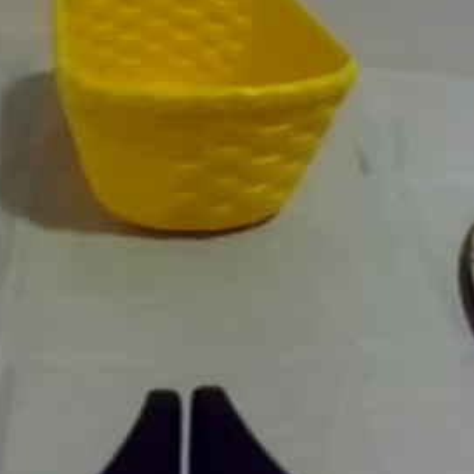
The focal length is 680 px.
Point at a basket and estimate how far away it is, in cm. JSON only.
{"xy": [186, 122], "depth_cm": 37.9}
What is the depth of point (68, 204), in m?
0.472
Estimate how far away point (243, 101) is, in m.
0.374
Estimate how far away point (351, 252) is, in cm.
44.9
